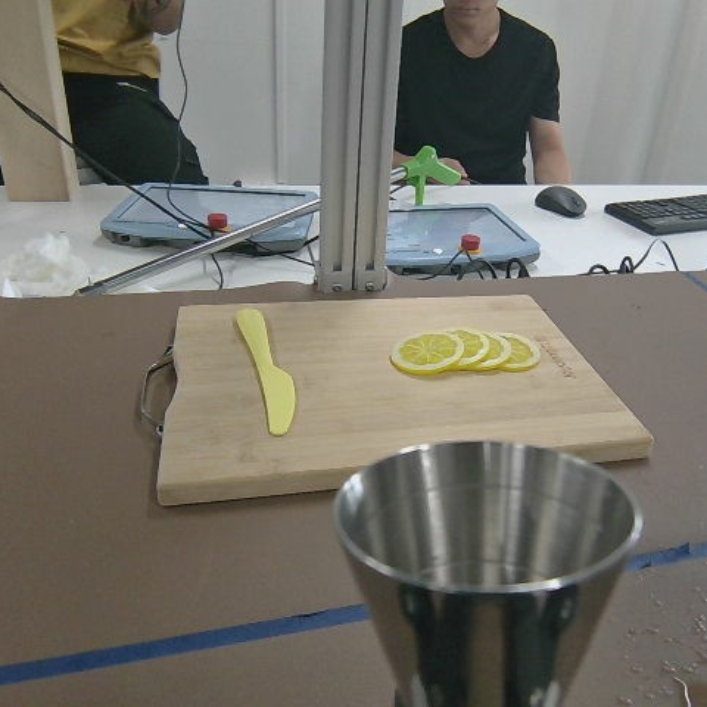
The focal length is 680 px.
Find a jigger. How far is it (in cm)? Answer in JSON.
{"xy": [486, 548], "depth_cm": 15.1}
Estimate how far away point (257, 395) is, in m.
0.49
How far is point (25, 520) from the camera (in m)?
0.39
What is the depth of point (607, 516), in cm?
13.4
